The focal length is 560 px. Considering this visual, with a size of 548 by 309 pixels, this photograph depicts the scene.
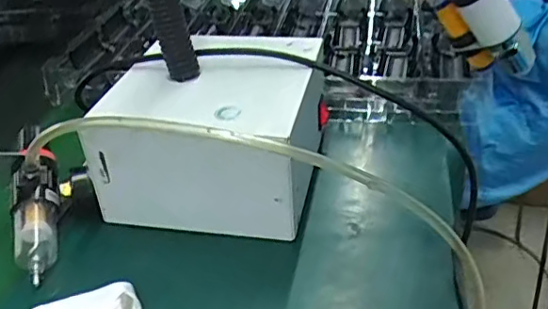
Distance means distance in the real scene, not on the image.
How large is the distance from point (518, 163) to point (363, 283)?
650mm

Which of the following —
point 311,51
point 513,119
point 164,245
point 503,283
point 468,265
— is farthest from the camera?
point 503,283

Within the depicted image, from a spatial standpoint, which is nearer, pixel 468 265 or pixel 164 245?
pixel 468 265

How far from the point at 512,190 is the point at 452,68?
506 mm

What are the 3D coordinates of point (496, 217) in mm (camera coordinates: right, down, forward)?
(579, 163, 1453)

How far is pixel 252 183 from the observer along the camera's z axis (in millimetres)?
431

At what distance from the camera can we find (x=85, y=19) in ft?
3.08

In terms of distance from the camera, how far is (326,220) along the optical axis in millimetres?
468

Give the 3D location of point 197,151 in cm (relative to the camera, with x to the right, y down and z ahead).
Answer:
(-5.9, -0.3, 42.7)

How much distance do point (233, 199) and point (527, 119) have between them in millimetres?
648

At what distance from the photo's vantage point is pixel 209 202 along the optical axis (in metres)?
0.46

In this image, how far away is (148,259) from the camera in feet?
1.48

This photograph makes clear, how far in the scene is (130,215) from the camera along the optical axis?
1.576 ft

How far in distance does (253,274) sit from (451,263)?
150 millimetres

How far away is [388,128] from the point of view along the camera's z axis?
0.60 m

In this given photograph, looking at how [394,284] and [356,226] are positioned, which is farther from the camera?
[356,226]

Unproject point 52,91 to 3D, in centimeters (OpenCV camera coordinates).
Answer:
(-27.4, -7.7, 69.0)

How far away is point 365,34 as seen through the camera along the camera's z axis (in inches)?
28.52

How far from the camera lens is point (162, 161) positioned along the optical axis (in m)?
0.44

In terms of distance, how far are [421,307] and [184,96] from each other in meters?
0.26

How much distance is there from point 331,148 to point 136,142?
23.8 centimetres

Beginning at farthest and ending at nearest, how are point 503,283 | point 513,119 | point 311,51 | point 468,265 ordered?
1. point 503,283
2. point 513,119
3. point 311,51
4. point 468,265

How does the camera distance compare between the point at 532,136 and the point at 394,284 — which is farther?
the point at 532,136
